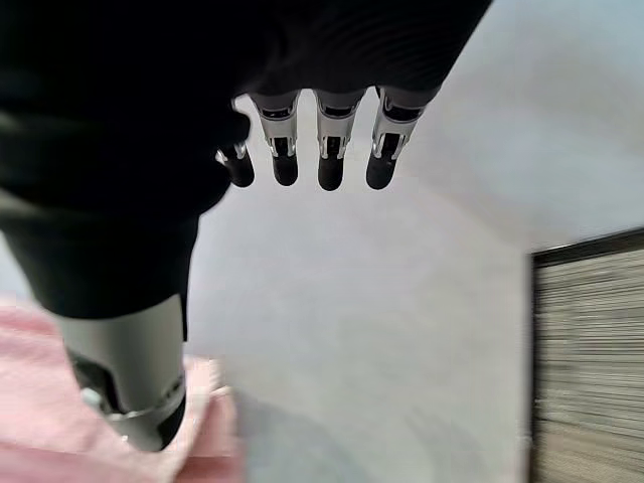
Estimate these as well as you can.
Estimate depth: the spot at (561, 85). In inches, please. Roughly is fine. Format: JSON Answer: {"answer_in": 19}
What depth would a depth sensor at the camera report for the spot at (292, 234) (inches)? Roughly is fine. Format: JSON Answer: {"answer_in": 23}
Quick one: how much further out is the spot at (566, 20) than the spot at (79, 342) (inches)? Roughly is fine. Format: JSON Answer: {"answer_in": 14}
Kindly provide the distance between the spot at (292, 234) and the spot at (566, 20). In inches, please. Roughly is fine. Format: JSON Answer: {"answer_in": 19}
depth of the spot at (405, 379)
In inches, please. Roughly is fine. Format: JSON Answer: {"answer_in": 24}
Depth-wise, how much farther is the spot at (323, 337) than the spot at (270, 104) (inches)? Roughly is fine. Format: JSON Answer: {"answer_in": 17}
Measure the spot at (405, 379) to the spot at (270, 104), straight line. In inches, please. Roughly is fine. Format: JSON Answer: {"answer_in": 23}
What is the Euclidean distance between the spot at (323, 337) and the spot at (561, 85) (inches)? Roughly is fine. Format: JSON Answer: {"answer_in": 21}
